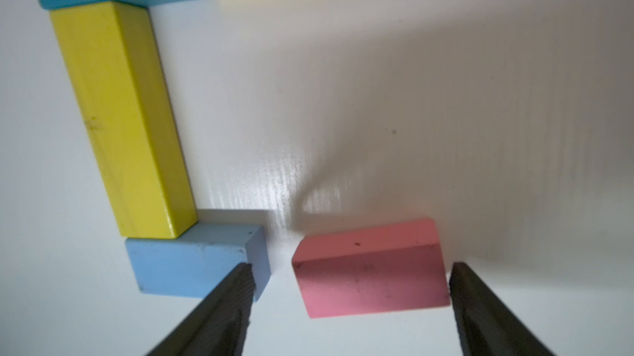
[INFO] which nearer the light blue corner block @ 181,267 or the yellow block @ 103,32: the yellow block
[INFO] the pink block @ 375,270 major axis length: 2.2 in
